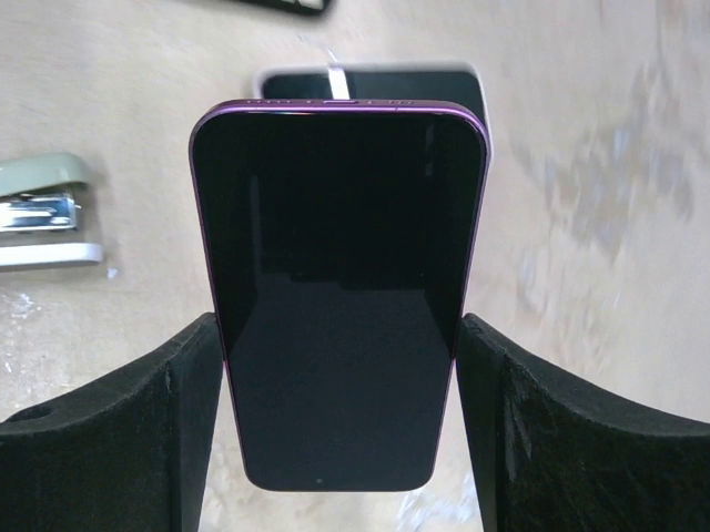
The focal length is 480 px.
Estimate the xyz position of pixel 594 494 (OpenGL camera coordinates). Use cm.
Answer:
(3.3, -3.2, -6.6)

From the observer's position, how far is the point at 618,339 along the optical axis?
0.354 meters

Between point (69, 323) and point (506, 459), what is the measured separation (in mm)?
232

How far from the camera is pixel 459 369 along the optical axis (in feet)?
0.463

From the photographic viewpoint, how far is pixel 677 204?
38.2 centimetres

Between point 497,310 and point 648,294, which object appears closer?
point 497,310

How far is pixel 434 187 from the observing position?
0.386 feet

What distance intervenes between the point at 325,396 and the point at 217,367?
0.121 ft

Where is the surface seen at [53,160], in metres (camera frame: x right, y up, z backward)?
(-0.144, 0.051, -0.226)

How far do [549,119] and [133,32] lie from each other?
10.94 inches

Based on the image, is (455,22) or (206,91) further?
(455,22)

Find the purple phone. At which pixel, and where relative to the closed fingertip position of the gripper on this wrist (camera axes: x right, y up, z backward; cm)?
[338,277], offset (0.0, 1.4, 1.9)

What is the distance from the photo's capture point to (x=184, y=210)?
268 mm

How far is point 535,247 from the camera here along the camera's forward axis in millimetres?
338

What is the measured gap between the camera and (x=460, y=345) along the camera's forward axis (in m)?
0.136

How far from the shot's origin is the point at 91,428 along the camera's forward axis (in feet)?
0.221

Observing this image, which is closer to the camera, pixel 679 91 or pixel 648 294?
pixel 648 294

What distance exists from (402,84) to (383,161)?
8.33 inches
